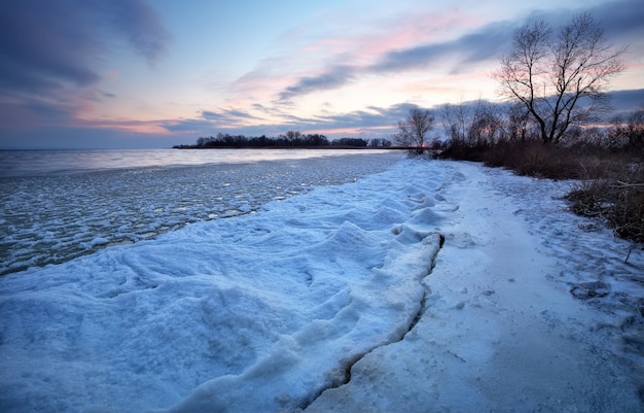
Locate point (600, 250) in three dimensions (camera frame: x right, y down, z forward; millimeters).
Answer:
(3262, 519, 3279)

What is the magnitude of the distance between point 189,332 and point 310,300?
1.03m

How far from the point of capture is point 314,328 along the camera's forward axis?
6.84 ft

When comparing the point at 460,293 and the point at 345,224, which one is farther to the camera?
the point at 345,224

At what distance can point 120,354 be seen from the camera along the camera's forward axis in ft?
6.29

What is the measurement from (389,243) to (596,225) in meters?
3.20

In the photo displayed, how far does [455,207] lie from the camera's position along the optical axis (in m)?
6.05

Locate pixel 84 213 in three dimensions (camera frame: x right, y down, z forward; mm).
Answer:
(-5281, 160, 6230)

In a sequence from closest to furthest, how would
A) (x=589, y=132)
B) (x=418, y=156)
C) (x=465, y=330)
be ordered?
(x=465, y=330) → (x=589, y=132) → (x=418, y=156)

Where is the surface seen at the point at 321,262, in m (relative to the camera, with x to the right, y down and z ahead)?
(-0.01, 0.69, 3.46)

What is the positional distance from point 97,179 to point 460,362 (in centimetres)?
1542

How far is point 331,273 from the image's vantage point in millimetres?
3143

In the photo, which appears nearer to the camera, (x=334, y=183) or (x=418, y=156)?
(x=334, y=183)

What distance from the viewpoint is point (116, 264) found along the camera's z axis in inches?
135

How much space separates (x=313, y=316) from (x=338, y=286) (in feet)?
1.82

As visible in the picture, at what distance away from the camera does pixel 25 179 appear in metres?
12.4

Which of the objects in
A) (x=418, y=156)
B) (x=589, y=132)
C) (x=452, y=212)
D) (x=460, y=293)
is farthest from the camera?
(x=418, y=156)

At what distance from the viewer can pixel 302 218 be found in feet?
18.2

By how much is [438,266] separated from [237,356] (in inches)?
91.5

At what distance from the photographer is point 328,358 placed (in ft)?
5.99

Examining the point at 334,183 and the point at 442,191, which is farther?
the point at 334,183

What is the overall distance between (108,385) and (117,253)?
2.56 meters

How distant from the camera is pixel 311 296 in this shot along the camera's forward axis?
2.70 metres
